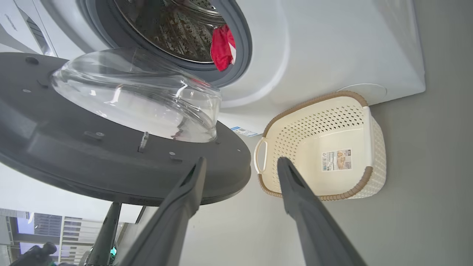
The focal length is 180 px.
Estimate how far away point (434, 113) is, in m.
0.335
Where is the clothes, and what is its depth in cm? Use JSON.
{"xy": [223, 48], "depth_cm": 44.7}
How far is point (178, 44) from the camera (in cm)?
52.7
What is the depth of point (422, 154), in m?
0.332
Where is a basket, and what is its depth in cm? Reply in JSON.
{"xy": [374, 154], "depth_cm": 27.7}
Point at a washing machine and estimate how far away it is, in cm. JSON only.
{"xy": [332, 55], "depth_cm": 29.7}
